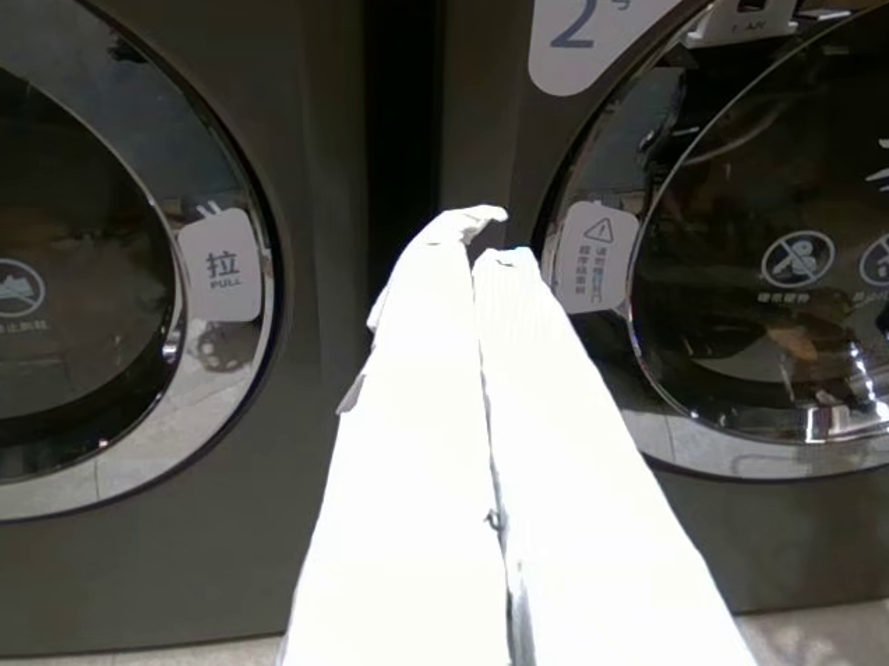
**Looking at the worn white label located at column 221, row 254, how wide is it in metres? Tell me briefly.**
It measures about 0.055 m.

